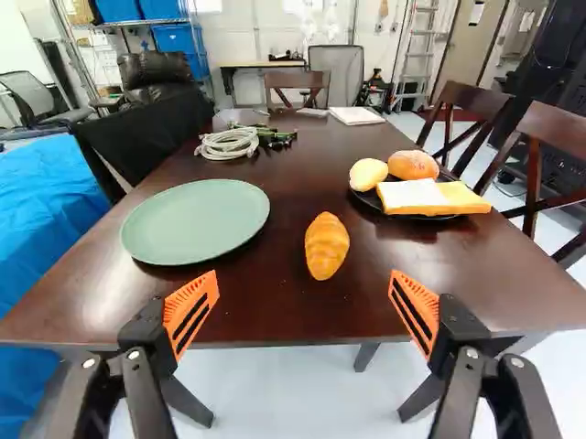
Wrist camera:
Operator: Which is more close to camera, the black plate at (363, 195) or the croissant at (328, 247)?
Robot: Should be the croissant.
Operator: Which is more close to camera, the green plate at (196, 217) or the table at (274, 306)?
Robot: Should be the table.
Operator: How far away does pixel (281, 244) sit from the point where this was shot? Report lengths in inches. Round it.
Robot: Close to 14 in.
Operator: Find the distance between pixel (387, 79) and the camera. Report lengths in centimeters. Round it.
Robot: It's 386 cm away.
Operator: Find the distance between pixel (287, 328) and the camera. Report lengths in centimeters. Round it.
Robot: 25 cm, roughly.
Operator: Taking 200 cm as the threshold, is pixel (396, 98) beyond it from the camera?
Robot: yes
